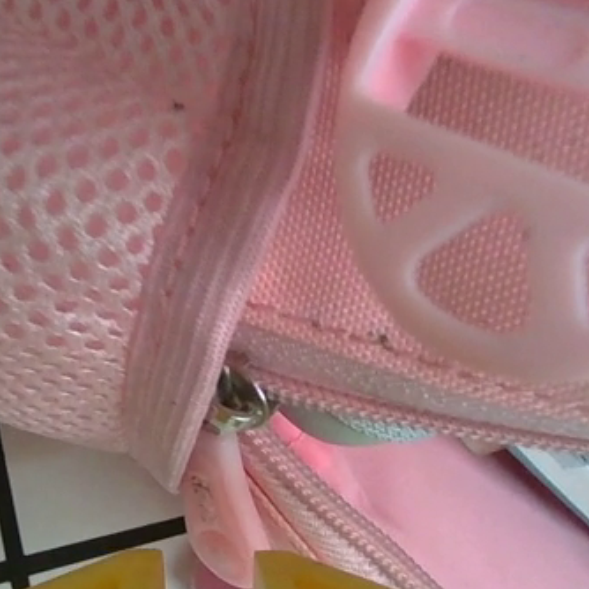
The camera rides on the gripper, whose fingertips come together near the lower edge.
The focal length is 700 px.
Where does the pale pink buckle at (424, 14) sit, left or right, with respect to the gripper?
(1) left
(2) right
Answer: (2)
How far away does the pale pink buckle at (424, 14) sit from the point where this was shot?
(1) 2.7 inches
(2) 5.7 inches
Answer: (1)
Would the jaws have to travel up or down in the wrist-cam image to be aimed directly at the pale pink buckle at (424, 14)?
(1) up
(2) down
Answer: (1)
